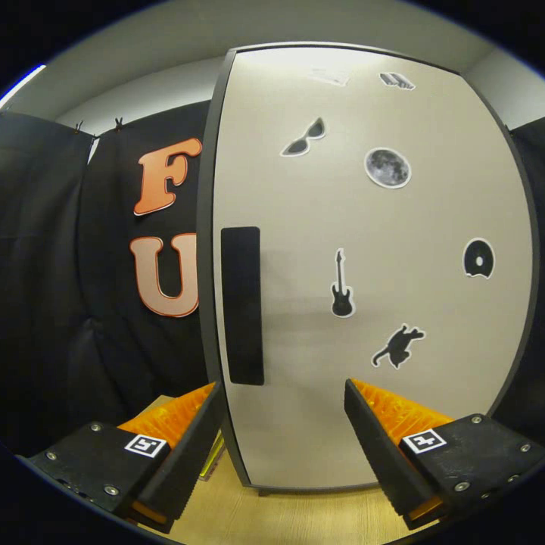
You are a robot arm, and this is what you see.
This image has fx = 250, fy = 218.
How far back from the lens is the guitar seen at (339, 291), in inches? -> About 7.7 in.
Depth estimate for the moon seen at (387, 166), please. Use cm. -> The camera is 17.7 cm from the moon seen at (387, 166).
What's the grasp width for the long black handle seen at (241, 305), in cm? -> The long black handle seen at (241, 305): about 2.7 cm.
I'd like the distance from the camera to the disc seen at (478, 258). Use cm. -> Approximately 17.5 cm.
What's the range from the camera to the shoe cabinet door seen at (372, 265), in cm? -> I'd say 19.1 cm.
